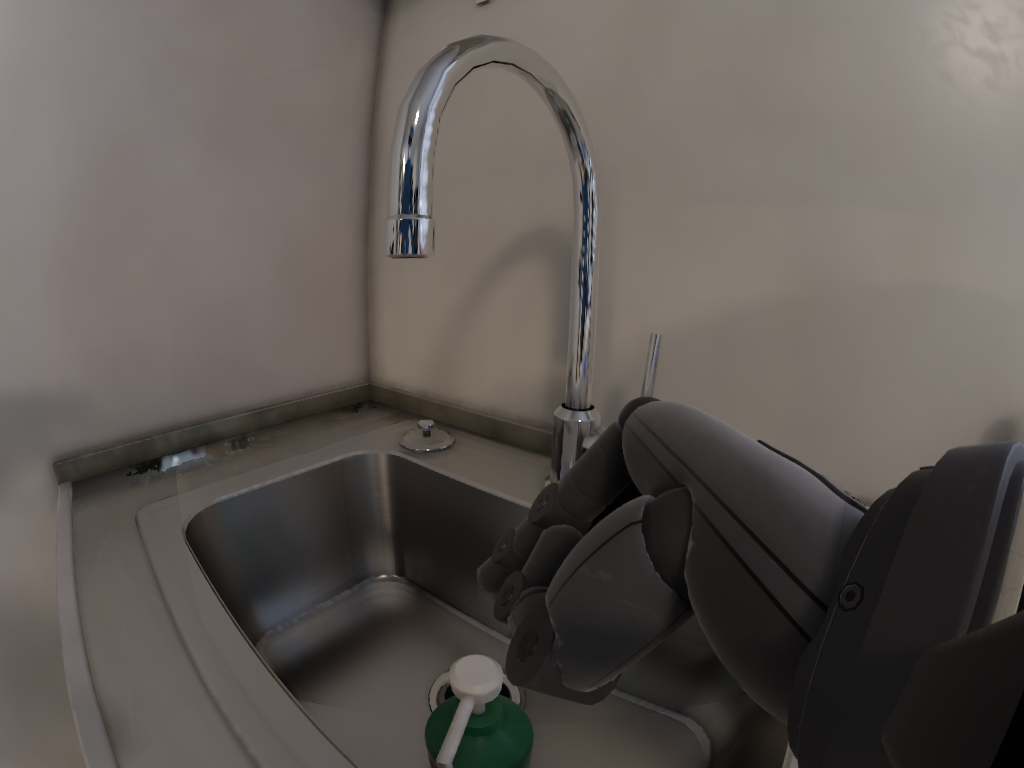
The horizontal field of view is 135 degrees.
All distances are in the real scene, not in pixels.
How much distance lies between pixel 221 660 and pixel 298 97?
2.110 feet

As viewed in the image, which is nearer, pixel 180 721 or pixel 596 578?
pixel 596 578

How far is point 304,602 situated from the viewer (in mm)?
413

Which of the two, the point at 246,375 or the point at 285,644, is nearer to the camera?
the point at 285,644

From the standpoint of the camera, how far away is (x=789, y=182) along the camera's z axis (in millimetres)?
291

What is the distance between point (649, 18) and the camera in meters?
0.316

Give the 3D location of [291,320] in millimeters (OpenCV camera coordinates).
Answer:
(-306, -88, 544)

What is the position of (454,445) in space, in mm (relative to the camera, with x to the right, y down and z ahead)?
(-67, 71, 497)

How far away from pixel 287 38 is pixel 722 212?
1.997 feet

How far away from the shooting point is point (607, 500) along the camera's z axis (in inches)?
5.48

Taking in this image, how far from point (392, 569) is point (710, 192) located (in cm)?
54.8

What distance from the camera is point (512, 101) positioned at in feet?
1.414

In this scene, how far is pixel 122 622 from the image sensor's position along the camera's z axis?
168 mm

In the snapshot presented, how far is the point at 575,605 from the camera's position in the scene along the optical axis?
8.3 centimetres

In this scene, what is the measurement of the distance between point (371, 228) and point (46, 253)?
18.45 inches

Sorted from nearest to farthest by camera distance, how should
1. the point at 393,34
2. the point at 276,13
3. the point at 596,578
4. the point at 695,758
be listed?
the point at 596,578 < the point at 695,758 < the point at 276,13 < the point at 393,34

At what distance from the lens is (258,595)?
0.366m

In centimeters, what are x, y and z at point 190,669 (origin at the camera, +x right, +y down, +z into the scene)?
(-17.9, 15.9, 15.6)

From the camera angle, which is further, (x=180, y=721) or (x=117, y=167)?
(x=117, y=167)

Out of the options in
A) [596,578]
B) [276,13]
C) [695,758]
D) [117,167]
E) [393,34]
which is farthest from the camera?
[393,34]

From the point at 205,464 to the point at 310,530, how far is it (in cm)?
14.6

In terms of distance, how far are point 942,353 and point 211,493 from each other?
67.4 cm

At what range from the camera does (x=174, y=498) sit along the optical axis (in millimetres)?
317
